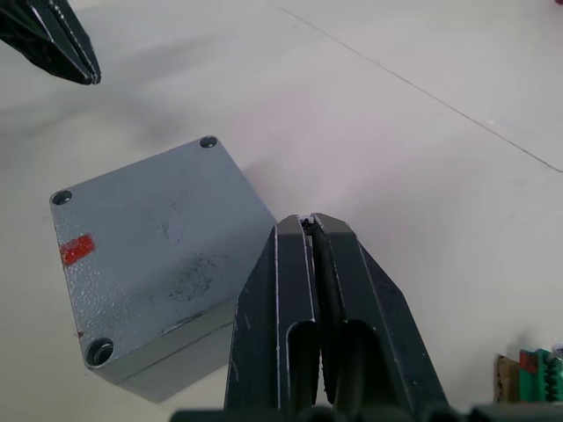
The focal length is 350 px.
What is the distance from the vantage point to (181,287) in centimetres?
10.5

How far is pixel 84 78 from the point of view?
14.7 cm

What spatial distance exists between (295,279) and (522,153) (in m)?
0.208

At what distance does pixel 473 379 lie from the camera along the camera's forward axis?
13.3cm

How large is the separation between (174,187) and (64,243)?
0.042m

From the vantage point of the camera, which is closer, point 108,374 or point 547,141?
point 108,374

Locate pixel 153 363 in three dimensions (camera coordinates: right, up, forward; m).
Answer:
(-0.041, -0.048, 0.107)

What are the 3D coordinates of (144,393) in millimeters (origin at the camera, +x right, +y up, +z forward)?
(-49, -65, 120)

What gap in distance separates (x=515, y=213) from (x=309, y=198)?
0.111 m

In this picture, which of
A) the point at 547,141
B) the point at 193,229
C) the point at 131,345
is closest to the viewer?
the point at 131,345

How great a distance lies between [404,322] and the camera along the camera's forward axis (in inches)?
2.47

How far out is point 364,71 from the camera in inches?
10.84

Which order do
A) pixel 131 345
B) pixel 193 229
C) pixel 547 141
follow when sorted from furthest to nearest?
1. pixel 547 141
2. pixel 193 229
3. pixel 131 345

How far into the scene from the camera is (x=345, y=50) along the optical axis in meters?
0.298

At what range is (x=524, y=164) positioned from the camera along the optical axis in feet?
0.667

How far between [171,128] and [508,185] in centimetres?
21.4

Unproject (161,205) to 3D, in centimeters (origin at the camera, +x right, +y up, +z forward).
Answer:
(-4.5, 0.2, 12.7)

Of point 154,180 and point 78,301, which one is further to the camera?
point 154,180

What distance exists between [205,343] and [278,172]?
0.376ft

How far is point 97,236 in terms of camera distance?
12.0 centimetres

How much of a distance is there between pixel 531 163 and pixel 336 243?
0.628 ft

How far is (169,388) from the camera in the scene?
4.96 inches

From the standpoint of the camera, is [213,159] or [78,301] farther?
[213,159]
